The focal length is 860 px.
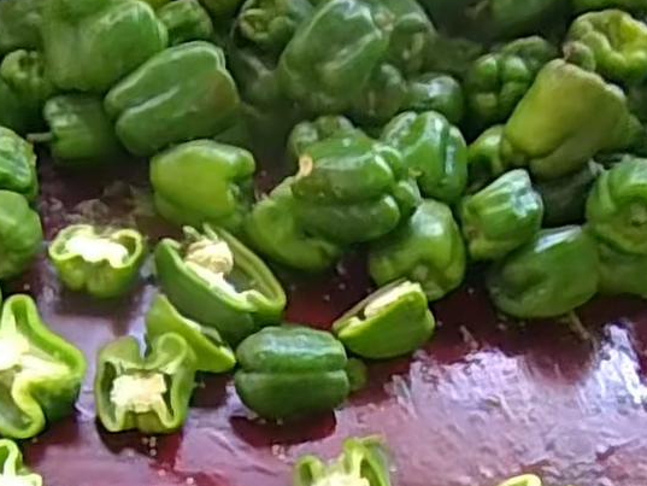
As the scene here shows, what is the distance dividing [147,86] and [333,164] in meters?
0.190

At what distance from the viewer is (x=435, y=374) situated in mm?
734

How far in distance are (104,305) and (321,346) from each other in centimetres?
20.7

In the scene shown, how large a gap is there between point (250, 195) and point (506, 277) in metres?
0.239

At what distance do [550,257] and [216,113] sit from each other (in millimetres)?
317

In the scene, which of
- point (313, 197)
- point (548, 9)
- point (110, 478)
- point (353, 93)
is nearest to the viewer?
point (110, 478)

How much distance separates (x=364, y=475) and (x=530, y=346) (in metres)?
0.255

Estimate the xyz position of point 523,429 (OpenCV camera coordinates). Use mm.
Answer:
(159, 151, 712)

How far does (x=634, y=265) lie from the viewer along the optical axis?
2.688ft

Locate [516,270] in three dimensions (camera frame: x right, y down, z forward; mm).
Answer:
(166, 25, 778)

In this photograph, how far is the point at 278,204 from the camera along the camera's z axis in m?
0.753

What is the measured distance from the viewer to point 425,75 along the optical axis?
0.912 m

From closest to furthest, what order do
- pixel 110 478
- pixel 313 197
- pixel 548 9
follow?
pixel 110 478 → pixel 313 197 → pixel 548 9

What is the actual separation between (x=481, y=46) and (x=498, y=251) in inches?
11.85

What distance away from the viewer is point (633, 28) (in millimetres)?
872

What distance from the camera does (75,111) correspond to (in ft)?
2.638

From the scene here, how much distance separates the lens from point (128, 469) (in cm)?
60.6

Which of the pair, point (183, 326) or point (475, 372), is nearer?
point (183, 326)

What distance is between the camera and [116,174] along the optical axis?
83.1 cm

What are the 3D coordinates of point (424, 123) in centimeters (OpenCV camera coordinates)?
(8.8, -10.6, 79.1)

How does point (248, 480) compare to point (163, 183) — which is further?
point (163, 183)

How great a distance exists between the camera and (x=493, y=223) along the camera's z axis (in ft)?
2.456

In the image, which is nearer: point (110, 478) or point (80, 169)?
point (110, 478)
